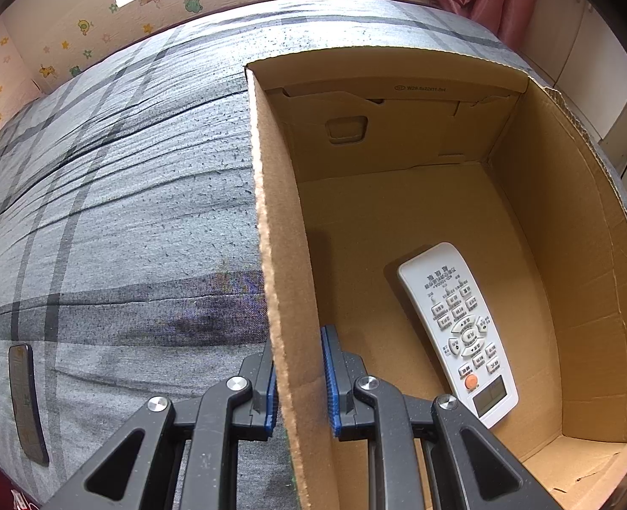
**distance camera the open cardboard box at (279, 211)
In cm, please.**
The camera is 8.8 centimetres from the open cardboard box at (279, 211).

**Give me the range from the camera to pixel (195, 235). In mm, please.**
The camera is 197 millimetres from pixel (195, 235).

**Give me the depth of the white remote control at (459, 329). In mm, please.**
About 137 millimetres from the camera.

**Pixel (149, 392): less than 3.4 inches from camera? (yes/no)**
No.

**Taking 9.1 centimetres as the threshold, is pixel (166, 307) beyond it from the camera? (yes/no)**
Yes.

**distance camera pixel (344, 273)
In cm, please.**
Looks like 17.7 centimetres.

